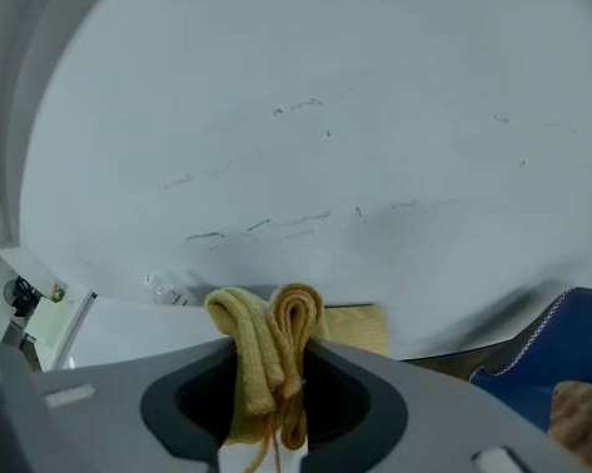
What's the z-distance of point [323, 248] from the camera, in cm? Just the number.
27.6
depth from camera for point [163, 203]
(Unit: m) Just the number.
0.246
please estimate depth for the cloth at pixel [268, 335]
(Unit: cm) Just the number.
8.4
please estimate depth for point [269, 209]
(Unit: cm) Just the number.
23.9
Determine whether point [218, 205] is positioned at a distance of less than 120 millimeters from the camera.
no
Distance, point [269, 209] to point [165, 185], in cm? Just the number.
15.0
